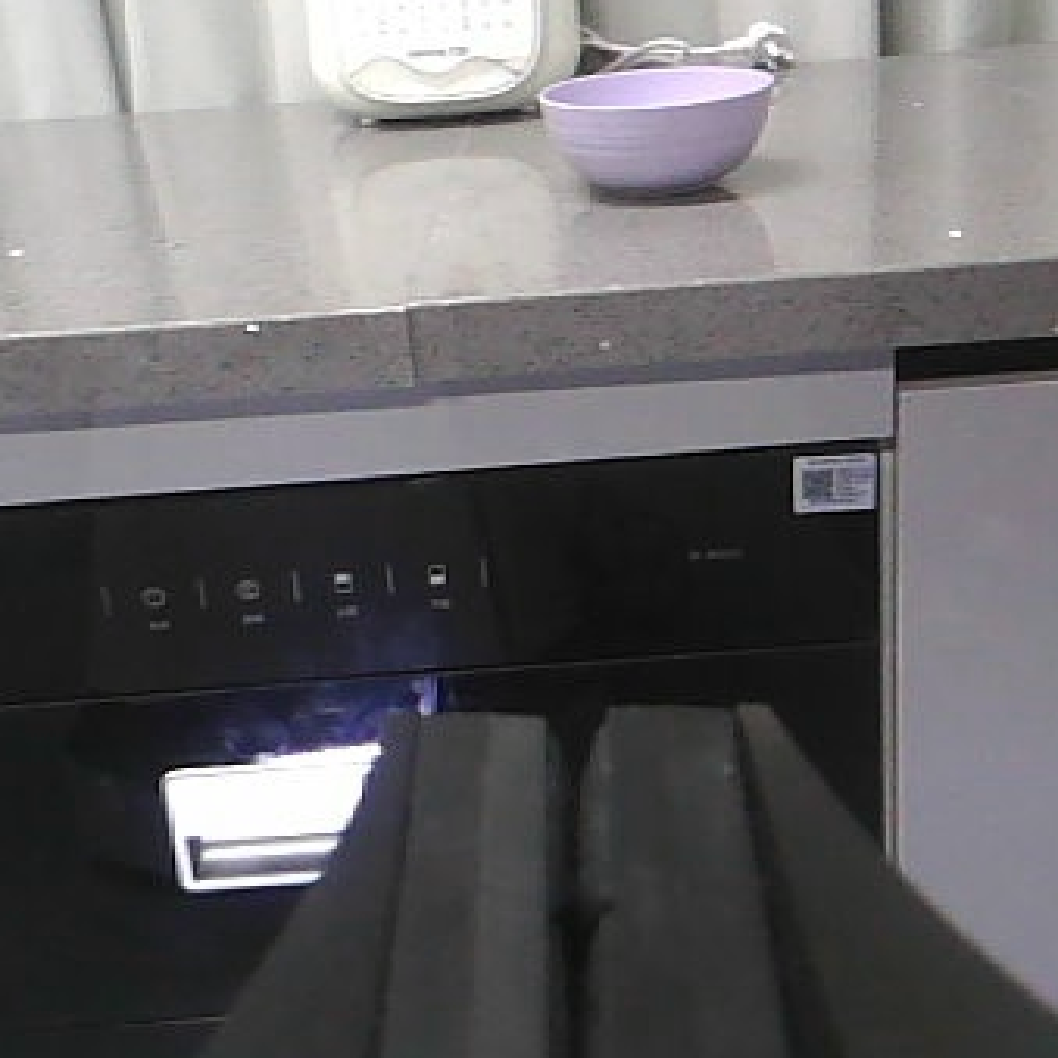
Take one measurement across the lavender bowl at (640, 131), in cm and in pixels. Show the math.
Actual size ≈ 11.6 cm
Endpoints: (550, 131), (759, 131)
Size in the image = 759 − 550 = 209 px
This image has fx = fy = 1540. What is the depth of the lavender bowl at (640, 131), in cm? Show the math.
Distance from the camera = focal length × actual size ÷ size in the image = 1540 × 11.6 ÷ 209 = 85.5 cm
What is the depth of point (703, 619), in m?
0.788
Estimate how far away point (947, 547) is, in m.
0.766
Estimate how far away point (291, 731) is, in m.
0.809
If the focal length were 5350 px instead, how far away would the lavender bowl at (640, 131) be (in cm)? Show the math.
Distance from the camera = focal length × actual size ÷ size in the image = 5350 × 11.6 ÷ 209 = 296.9 cm
